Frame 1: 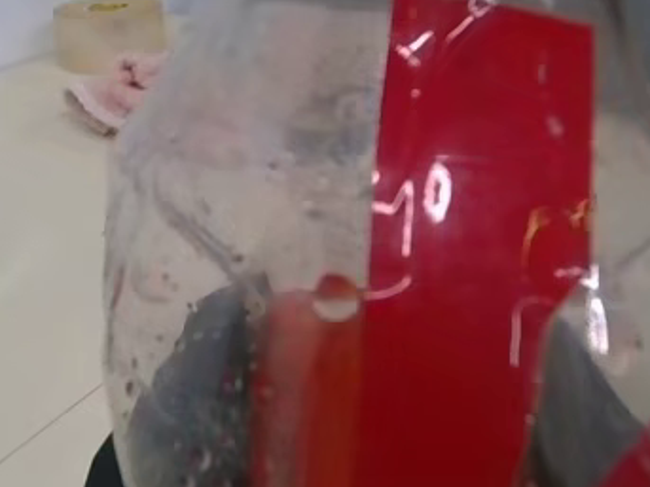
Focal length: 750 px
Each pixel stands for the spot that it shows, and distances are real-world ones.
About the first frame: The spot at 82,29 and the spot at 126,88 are 16.7 cm apart.
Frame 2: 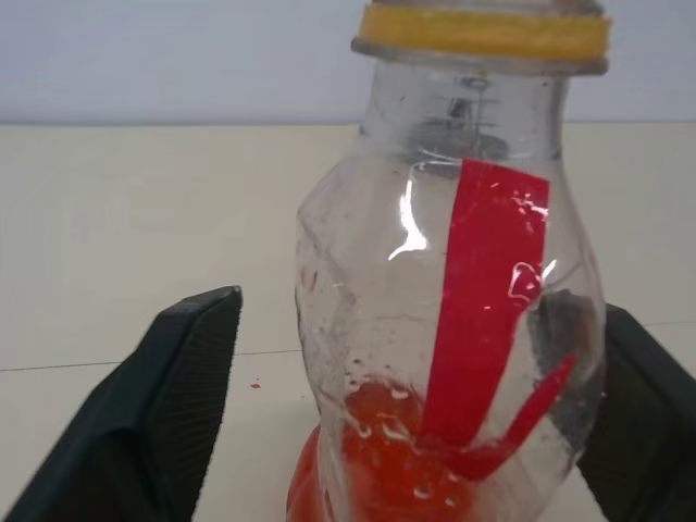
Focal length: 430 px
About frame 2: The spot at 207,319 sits 7.7 cm from the camera.
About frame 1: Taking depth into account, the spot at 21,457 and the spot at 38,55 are 53.7 cm apart.
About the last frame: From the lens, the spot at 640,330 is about 7.4 cm away.
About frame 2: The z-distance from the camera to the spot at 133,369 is 6.3 cm.
